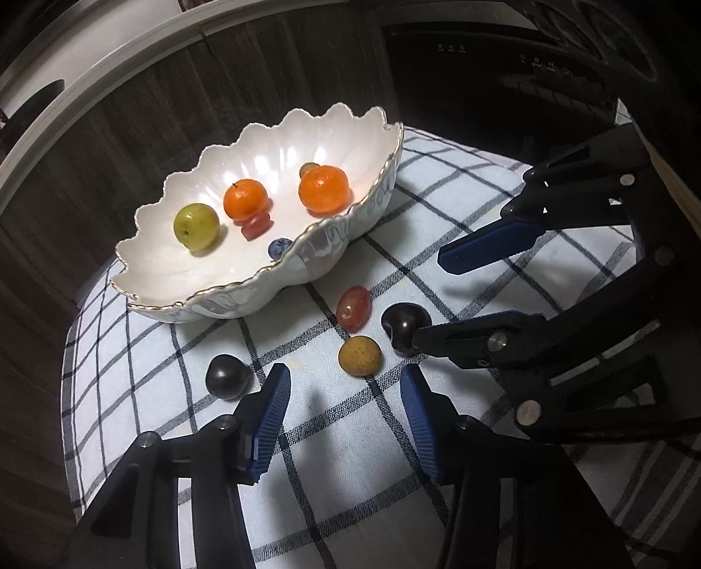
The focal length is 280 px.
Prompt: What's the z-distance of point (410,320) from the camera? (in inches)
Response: 5.6

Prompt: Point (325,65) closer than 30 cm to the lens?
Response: No.

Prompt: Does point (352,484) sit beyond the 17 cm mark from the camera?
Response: No.

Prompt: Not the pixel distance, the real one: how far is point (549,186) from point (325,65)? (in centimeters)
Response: 65.2

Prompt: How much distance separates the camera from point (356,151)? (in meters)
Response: 0.264

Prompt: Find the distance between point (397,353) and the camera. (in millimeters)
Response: 153

